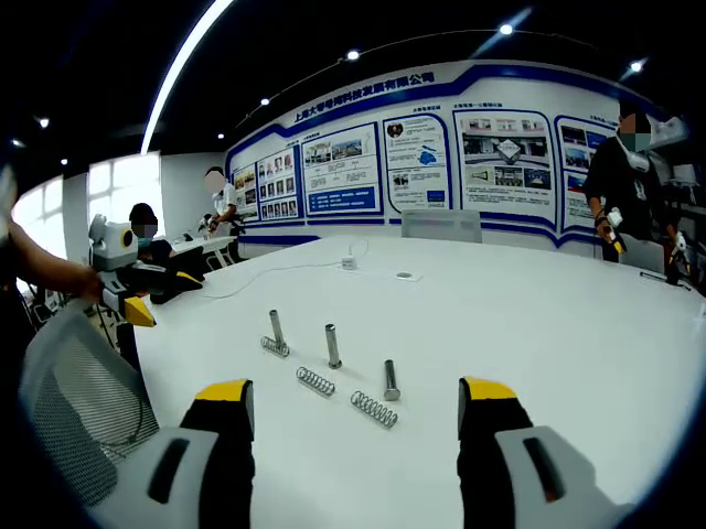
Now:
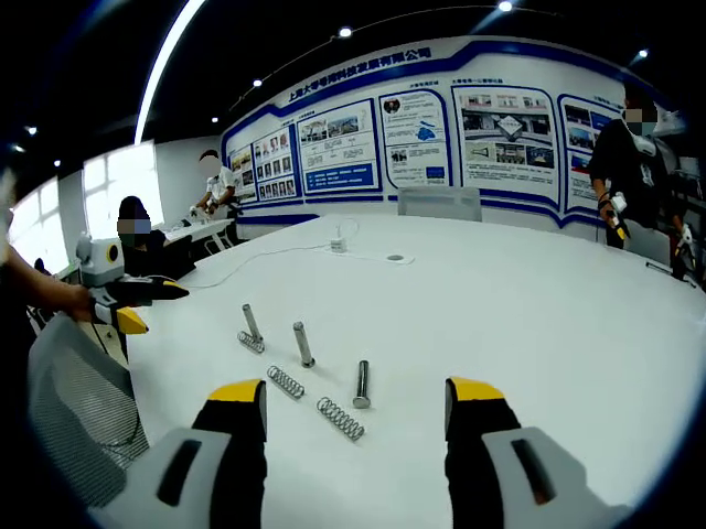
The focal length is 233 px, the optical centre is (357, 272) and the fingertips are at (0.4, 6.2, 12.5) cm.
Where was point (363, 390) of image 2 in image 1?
[392, 385]
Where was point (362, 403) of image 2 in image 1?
[394, 395]
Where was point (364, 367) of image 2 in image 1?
[389, 366]
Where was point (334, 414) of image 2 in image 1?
[368, 406]
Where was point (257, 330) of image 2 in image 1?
[282, 335]
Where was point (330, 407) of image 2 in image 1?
[363, 399]
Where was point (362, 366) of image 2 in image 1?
[388, 365]
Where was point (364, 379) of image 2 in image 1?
[391, 376]
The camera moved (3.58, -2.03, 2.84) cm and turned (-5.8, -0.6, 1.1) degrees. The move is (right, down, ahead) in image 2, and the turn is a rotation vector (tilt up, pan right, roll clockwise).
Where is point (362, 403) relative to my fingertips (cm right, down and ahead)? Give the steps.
Match in image 1: (394, 395)
Lens distortion: large, but it has little effect on this depth
With the camera's turn undone = (394, 395) rotated by (5.8, 0.6, -1.1) degrees = (397, 366)
Shift in y = 366 - 403 = -37 px
Pixels from centre = 366 - 272 = 94 px
Depth = (focal length × move down - pixels from centre × move ahead) / shift = (233 × (-2.03) - 94 × 2.84) / (-37) = (-472.99 - 266.96) / (-37) = -739.95 / (-37) = 20.0 cm
Right of the camera ≈ 0.5 cm
Down from the camera ≈ 12.7 cm
Offset = (right, down, depth) - fingertips = (0.5, 12.7, 20.0) - (0.4, 6.2, 12.5) = (0.1, 6.5, 7.5) cm
Between the fingers? no
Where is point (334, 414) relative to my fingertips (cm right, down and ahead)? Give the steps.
Match in image 1: (368, 406)
Lens distortion: too large to triangulate
Estimated depth ≈ 18.9 cm
Right of the camera ≈ -2.1 cm
Down from the camera ≈ 13.4 cm
Offset = (right, down, depth) - fingertips = (-2.1, 13.4, 18.9) - (0.4, 6.2, 12.5) = (-2.5, 7.2, 6.4) cm
Between the fingers? no
